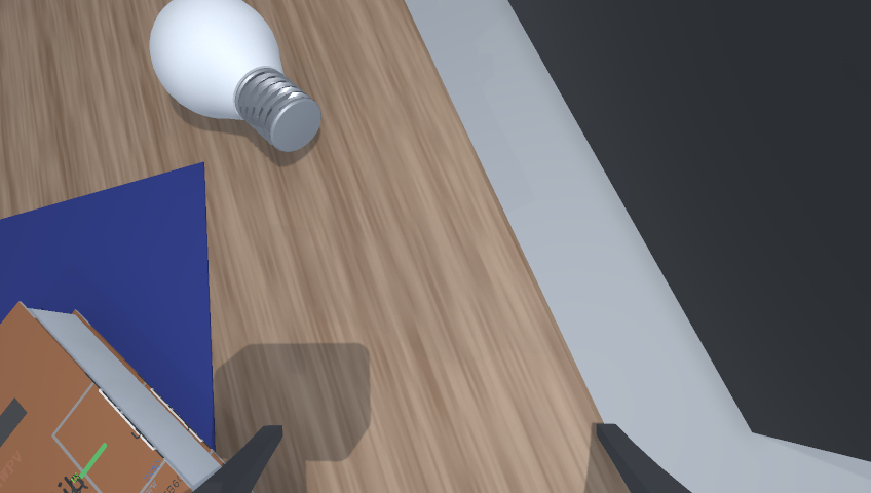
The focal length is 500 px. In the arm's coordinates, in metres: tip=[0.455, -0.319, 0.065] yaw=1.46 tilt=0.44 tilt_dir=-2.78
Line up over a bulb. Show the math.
Bulb: pixel (230, 70)
Going straight down, the gripper lands at: (447, 425)
Error right in the image ≈ -0.079 m
Error up in the image ≈ 0.137 m
Image right, in the arm's axes = (cos(yaw), sin(yaw)) = (cos(1.46), sin(1.46)) = (0.111, 0.994)
Image up, in the arm's axes = (-sin(yaw), cos(yaw)) = (-0.994, 0.111)
Move = error right × image right + error up × image up = -0.079 × (0.111, 0.994) + 0.137 × (-0.994, 0.111) = (-0.145, -0.063) m
Target = tip + move = (0.455, -0.319) + (-0.145, -0.063) = (0.310, -0.382) m
Distance to move = √((-0.145)² + (-0.063)²) = 0.158 m
Already lined up (within 0.02 m)? 0.158 ≥ 0.02, so no
